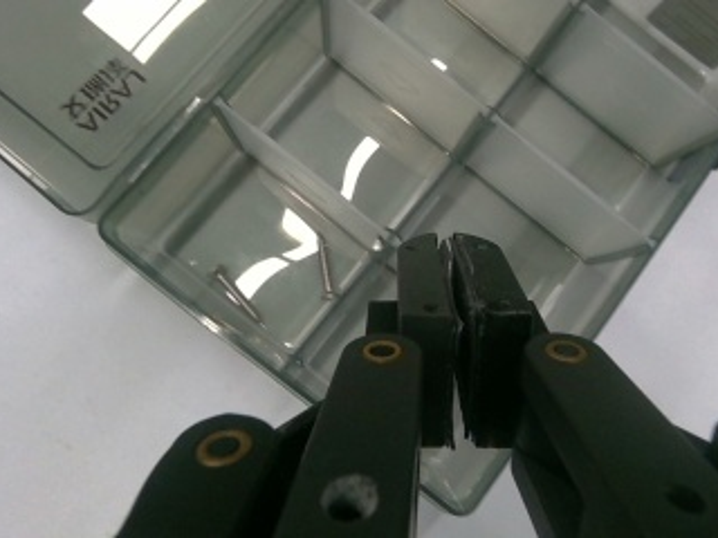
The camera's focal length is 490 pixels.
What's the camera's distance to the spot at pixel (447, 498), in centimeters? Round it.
13 cm.

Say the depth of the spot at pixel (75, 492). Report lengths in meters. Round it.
0.17 m.

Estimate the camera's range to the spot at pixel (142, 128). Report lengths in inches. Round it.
6 in.

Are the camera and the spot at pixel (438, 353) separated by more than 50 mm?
Yes.

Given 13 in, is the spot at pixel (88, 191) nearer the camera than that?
Yes.

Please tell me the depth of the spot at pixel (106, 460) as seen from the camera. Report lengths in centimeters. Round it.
17 cm.

